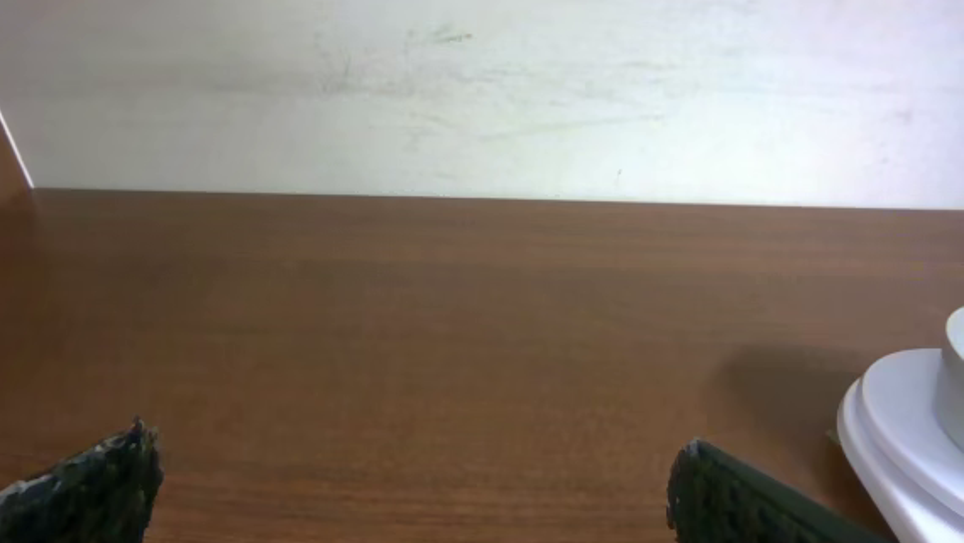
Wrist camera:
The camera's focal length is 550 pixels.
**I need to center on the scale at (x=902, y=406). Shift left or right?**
That's right.

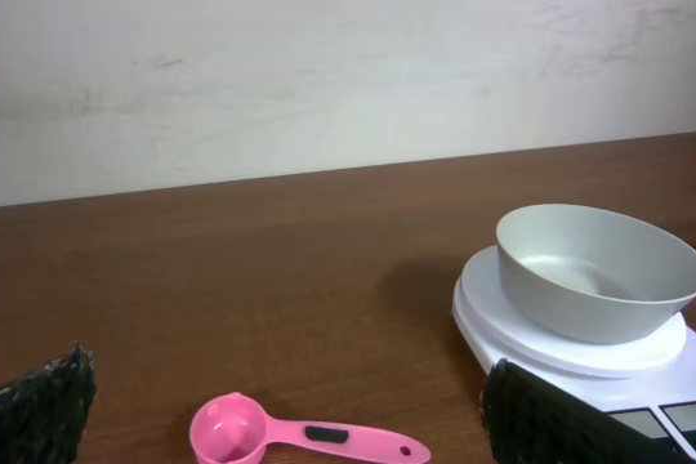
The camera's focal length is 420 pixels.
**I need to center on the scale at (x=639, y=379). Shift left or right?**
That's right.

